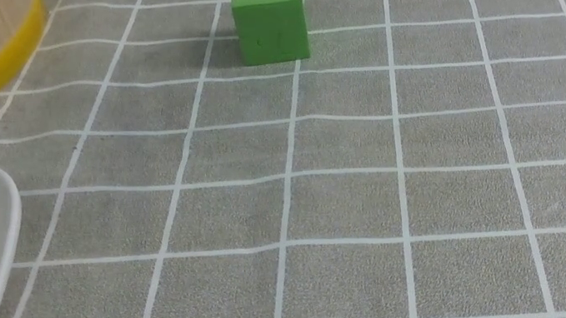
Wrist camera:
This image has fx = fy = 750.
> Estimate how far from the lens the point at (x=237, y=237) is. Give it in m. Leave out the unit.
0.303
> Tell me the distance from the viewpoint to the point at (x=198, y=177). Give it in m. Leave out the unit.
0.335
> How far do you reckon the point at (x=243, y=111) is from the point at (x=152, y=186)? Give it in m. Leave out the unit.
0.061
> what is distance of the point at (x=339, y=296) to the camera
Give it in m. Leave out the unit.
0.273
> Give me the depth of the point at (x=243, y=111). Give it in m. Leave out the unit.
0.368
> Report the depth value at the point at (x=169, y=207). Give it in m. Leave out the unit.
0.323
> Q: distance between the point at (x=169, y=207) and the point at (x=348, y=161)? Give it in m. Leave out the unit.
0.078
> Give the 3D distance separating the point at (x=237, y=237) and the point at (x=339, y=296). Give it in m. Leave out the unit.
0.053
